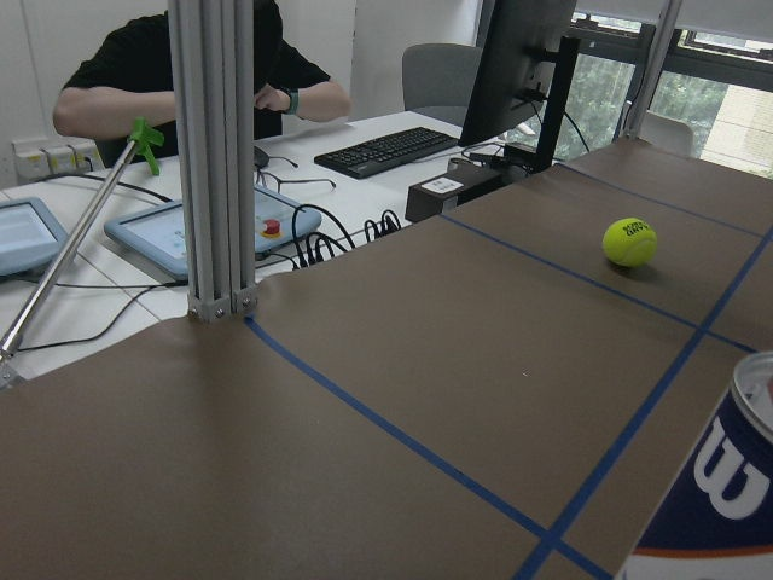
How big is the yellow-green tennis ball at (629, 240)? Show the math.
True size ≈ 6.3 cm
Endpoints: (629, 218), (629, 266)
Apparent size = 266 - 218 = 48 px
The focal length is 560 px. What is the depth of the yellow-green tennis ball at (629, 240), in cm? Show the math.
Distance = focal length · true size / apparent size = 560 · 6.3 / 48 = 73.5 cm
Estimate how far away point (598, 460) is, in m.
0.437
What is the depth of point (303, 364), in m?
0.487
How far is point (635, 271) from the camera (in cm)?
71.1
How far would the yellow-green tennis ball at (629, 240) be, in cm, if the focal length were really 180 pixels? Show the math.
Distance = focal length · true size / apparent size = 180 · 6.3 / 48 = 23.6 cm
